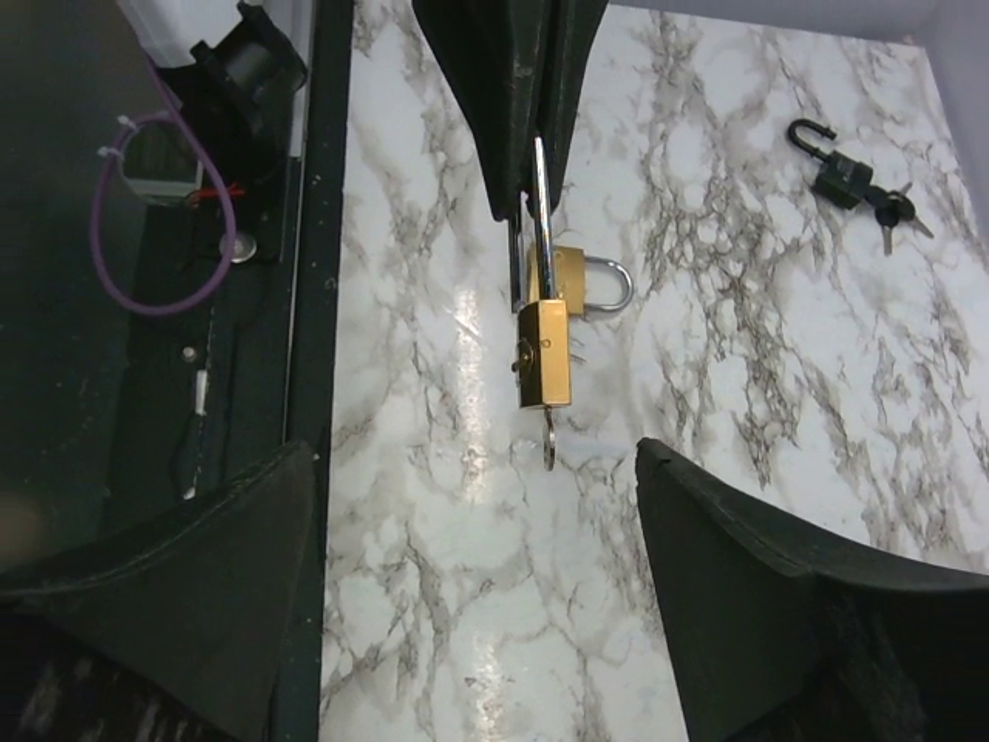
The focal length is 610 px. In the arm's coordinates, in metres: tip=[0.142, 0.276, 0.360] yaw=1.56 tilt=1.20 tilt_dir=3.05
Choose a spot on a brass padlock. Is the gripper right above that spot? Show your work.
Brass padlock: pixel (541, 364)
Going straight down, the gripper lands at: (405, 540)
Error right in the picture ≈ 0.017 m
Error up in the picture ≈ 0.022 m
Picture right, in the arm's axes = (cos(yaw), sin(yaw)) = (cos(1.56), sin(1.56)) = (0.011, 1.000)
Picture up, in the arm's axes = (-sin(yaw), cos(yaw)) = (-1.000, 0.011)
Move = error right * picture right + error up * picture up = 0.017 * (0.011, 1.000) + 0.022 * (-1.000, 0.011) = (-0.022, 0.017) m
Goal = tip + move = (0.142, 0.276) + (-0.022, 0.017) = (0.120, 0.293) m
Distance to move = sqrt((-0.022)^2 + 0.017^2) = 0.028 m
Lined up (within 0.02 m)? 0.028 >= 0.02, so no
